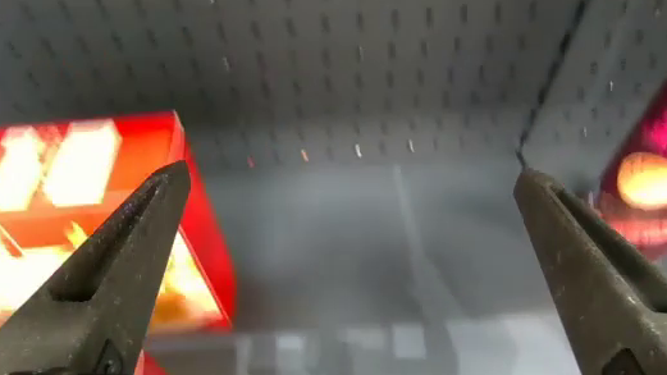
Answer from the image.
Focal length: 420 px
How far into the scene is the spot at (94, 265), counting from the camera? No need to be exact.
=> 8 centimetres, roughly.
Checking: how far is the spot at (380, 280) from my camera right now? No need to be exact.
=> Its depth is about 33 centimetres.
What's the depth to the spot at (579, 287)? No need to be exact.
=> I'd say 9 centimetres.
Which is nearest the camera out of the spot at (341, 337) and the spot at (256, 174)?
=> Should be the spot at (341, 337).
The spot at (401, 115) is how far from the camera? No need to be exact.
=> Close to 37 centimetres.
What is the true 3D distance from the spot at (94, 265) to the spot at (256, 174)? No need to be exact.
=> The distance is about 31 centimetres.
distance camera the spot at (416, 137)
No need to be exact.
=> Approximately 39 centimetres.
